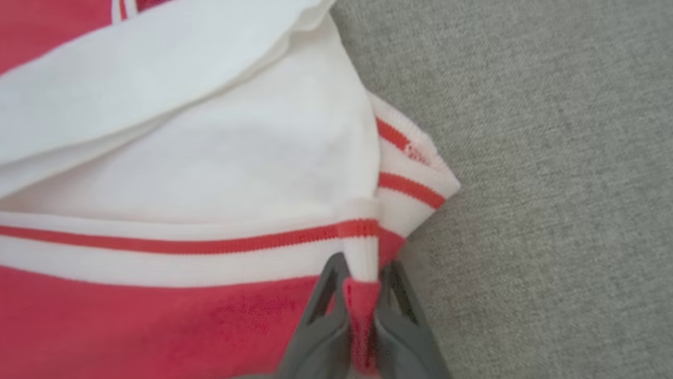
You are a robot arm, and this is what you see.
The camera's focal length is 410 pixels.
How far does the surface at (477, 254) sit from the surface at (160, 339)? In centimeters, please. No need to be exact.
approx. 9 centimeters
Distance of the surface at (405, 175) relative to the surface at (237, 360)? In centimeters, please. No need to be exact.
approx. 7 centimeters
Where along the depth axis is the surface at (405, 175), counting from the camera? In centimeters, please. No need to be exact.
approx. 11 centimeters
Of the surface at (160, 339) and the surface at (642, 346), which lies nearer to the camera?
the surface at (642, 346)
